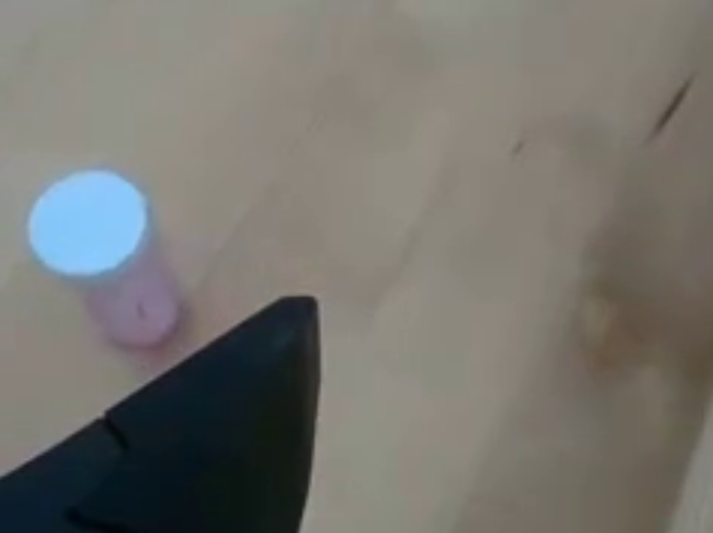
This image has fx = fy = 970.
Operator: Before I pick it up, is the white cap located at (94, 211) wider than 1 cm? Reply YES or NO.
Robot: YES
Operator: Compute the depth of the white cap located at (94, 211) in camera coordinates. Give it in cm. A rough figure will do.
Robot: ~22 cm
